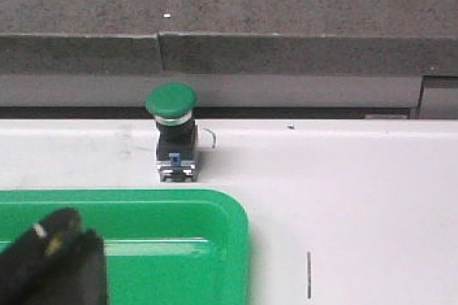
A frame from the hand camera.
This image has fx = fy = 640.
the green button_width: 3.7 centimetres.
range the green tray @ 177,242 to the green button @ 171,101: 10.4 centimetres.
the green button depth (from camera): 48.7 centimetres.
